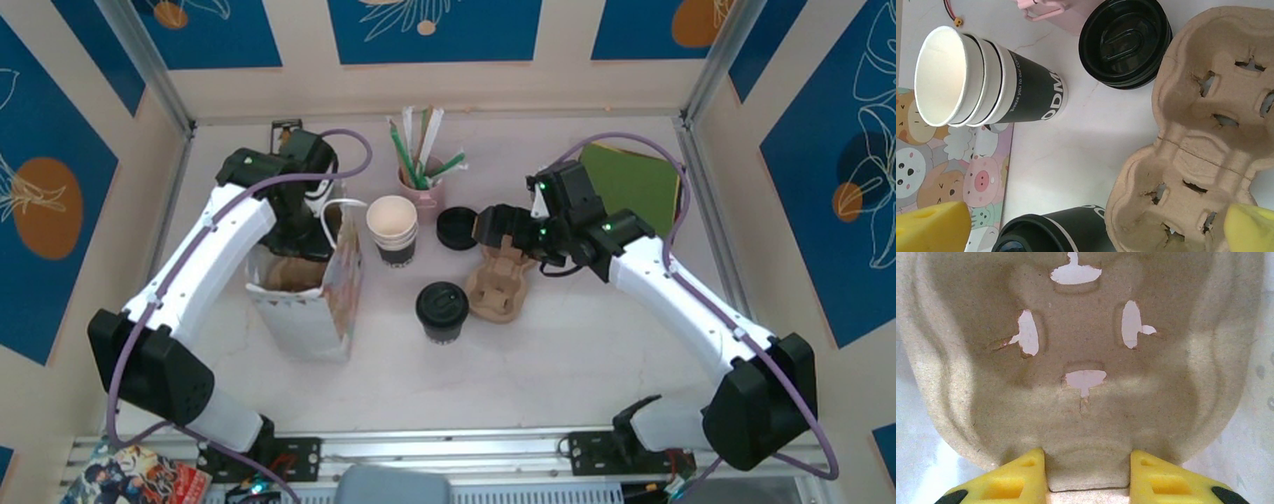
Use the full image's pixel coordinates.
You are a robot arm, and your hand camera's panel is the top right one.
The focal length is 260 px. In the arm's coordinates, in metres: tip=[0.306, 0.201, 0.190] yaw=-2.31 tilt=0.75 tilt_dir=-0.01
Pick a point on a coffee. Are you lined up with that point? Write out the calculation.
Coffee: at (1049, 248)
Going straight down, the gripper lands at: (1180, 177)
Error right in the image ≈ -0.080 m
Error up in the image ≈ -0.052 m
Image right, in the arm's axes = (cos(yaw), sin(yaw)) = (cos(-2.31), sin(-2.31)) = (-0.674, -0.739)
Image up, in the arm's axes = (-sin(yaw), cos(yaw)) = (0.739, -0.674)
Move = error right * image right + error up * image up = -0.080 * (-0.674, -0.739) + (-0.052) * (0.739, -0.674) = (0.015, 0.094) m
Goal = tip + move = (0.306, 0.201) + (0.015, 0.094) = (0.321, 0.295) m
Length of the move = sqrt(0.015^2 + 0.094^2) = 0.095 m
Lined up (within 0.02 m)? 0.095 >= 0.02, so no
